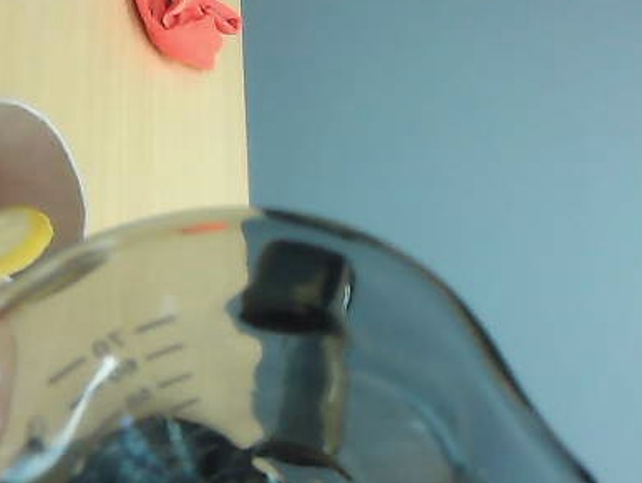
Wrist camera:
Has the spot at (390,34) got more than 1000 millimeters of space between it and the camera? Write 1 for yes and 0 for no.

1

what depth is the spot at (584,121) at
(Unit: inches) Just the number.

61.9

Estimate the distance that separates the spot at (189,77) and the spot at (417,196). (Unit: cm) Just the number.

107.2

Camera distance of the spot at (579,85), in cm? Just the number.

161.8

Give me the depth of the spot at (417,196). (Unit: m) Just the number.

1.690

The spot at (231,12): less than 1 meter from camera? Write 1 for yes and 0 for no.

1

